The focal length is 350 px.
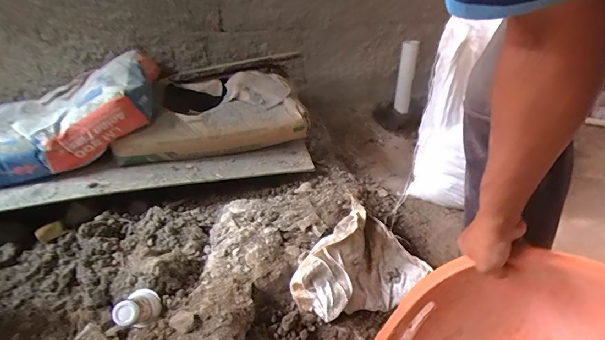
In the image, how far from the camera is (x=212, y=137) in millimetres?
955

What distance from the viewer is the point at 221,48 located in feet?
3.956

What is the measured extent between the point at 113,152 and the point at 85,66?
0.384 m

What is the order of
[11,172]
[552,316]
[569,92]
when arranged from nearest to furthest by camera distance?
[569,92] < [552,316] < [11,172]

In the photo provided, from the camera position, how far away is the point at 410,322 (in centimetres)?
54.7

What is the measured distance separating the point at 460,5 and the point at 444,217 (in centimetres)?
75.6

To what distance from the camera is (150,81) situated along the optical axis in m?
1.071

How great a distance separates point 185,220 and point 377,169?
0.639 meters

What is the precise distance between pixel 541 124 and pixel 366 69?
1056mm

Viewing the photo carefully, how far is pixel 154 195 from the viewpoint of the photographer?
93.0 centimetres

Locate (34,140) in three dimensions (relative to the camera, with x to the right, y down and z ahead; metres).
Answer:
(-0.663, -0.073, 0.868)

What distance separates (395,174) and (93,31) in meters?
1.051

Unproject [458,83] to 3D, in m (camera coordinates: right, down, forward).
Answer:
(0.365, -0.201, 0.819)

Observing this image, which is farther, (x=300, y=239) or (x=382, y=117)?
(x=382, y=117)

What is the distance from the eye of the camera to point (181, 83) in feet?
3.717

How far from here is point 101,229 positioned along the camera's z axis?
32.77 inches

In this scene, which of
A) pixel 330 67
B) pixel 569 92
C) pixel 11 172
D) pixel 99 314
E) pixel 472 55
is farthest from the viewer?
pixel 330 67

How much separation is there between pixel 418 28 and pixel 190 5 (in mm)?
812

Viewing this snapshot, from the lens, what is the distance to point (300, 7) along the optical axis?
1201mm

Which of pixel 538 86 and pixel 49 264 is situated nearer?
pixel 538 86

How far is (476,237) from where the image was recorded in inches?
19.15

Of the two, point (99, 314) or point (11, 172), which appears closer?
point (99, 314)

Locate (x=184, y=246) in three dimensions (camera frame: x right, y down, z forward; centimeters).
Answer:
(-26.8, 17.3, 79.8)
